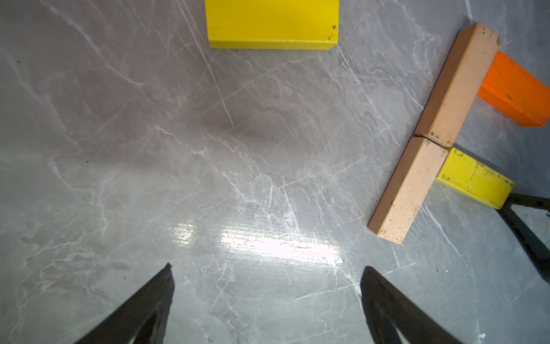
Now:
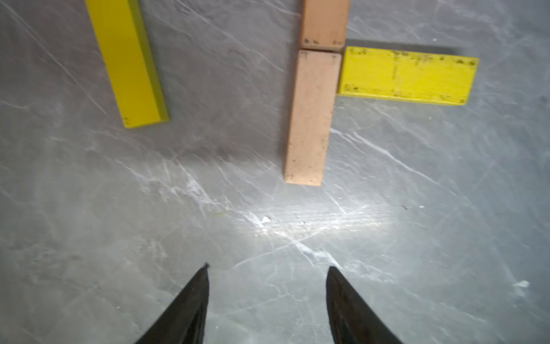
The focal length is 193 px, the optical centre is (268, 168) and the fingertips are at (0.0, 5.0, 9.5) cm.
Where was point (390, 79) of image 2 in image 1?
[468, 179]
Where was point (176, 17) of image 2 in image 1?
[335, 67]
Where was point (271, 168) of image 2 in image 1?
[360, 217]
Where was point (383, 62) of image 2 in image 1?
[469, 166]
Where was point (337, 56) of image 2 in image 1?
[446, 152]
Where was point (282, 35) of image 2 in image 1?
[406, 117]
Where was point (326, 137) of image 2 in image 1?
[418, 207]
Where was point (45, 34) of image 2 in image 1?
[203, 23]
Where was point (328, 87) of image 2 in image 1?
[433, 171]
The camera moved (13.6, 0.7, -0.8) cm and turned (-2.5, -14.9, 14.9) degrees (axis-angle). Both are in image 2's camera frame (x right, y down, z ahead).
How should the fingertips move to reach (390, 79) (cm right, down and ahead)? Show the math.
In image 1: (468, 179)
Lens distortion: small
With the camera's turn undone = (468, 179) rotated by (2.5, 14.9, -14.9) degrees = (609, 91)
Parallax in x = 609 − 390 = 219 px
Pixels from centre = 609 − 268 = 341 px
Depth = (focal length × move right − pixels from centre × move ahead) ÷ parallax = (193 × 13.6 − 341 × (-0.8)) ÷ 219 = (2624.8 − (-272.8)) ÷ 219 = 2897.6 ÷ 219 = 13.2 cm
Right of the camera ≈ 8.3 cm
Down from the camera ≈ -5.7 cm
Offset = (right, down, depth) − fingertips = (8.3, -5.7, 13.2) − (0.0, 5.0, 9.5) = (8.3, -10.7, 3.7) cm
Between the fingers? no
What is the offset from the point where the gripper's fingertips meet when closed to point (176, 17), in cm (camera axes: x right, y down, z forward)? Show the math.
In image 1: (335, 67)
Lens distortion: small
With the camera's turn undone = (335, 67) rotated by (2.5, 14.9, -14.9) degrees = (365, 20)
Parallax in x = 365 − 176 = 189 px
Pixels from centre = 365 − 268 = 97 px
Depth = (focal length × move right − pixels from centre × move ahead) ÷ parallax = (193 × 13.6 − 97 × (-0.8)) ÷ 189 = (2624.8 − (-77.6)) ÷ 189 = 2702.4 ÷ 189 = 14.3 cm
Right of the camera ≈ -6.9 cm
Down from the camera ≈ -10.5 cm
Offset = (right, down, depth) − fingertips = (-6.9, -10.5, 14.3) − (0.0, 5.0, 9.5) = (-6.9, -15.5, 4.8) cm
Between the fingers? no
